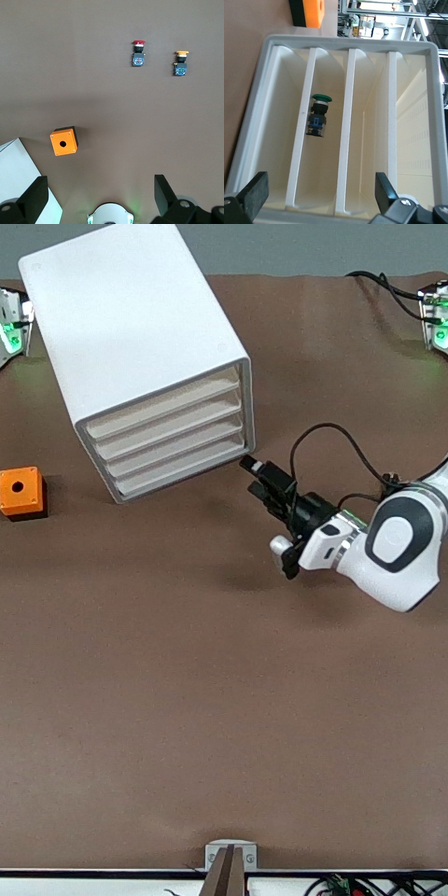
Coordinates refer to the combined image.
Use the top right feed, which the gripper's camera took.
Q: Is the green button near column 318, row 117 at a distance of less than 34 centimeters from the tips of the gripper fingers?
A: yes
